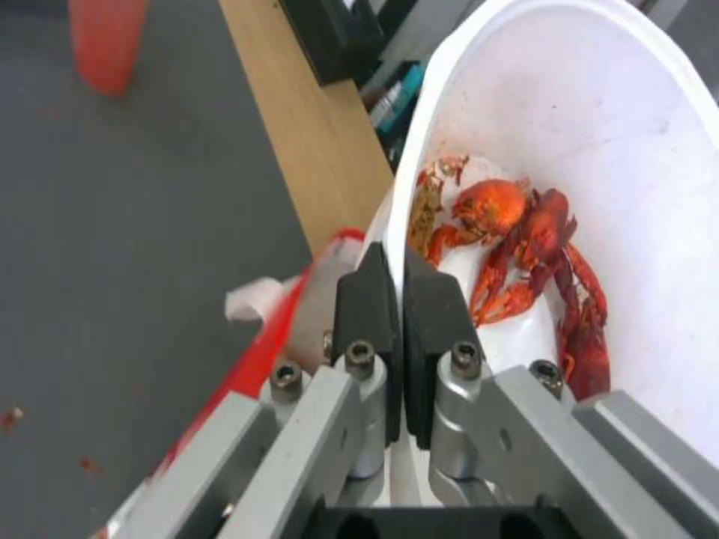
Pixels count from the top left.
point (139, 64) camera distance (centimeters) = 48.5
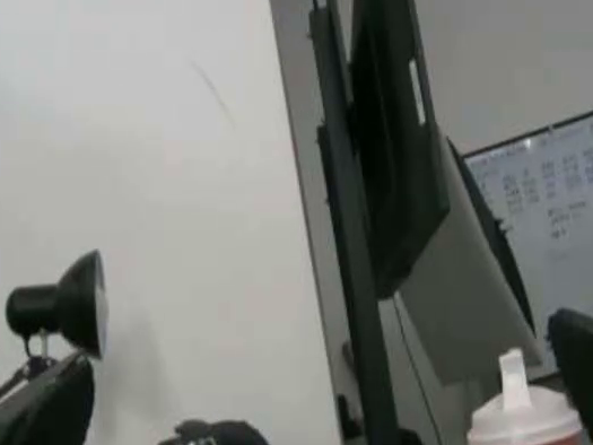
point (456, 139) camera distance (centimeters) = 308.8
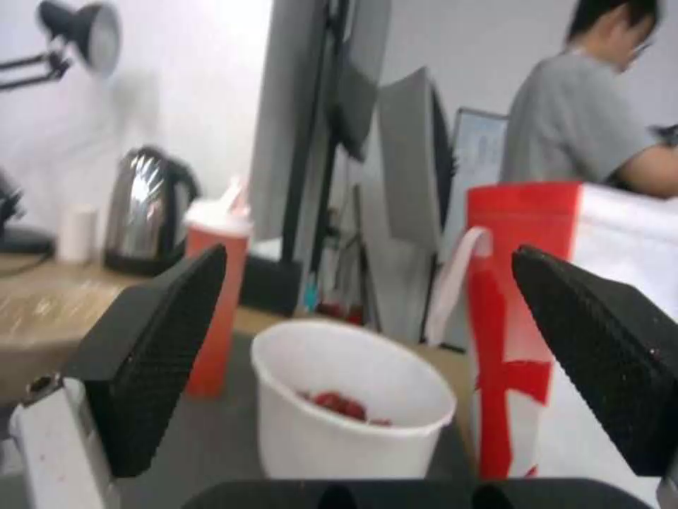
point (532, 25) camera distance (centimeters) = 268.4
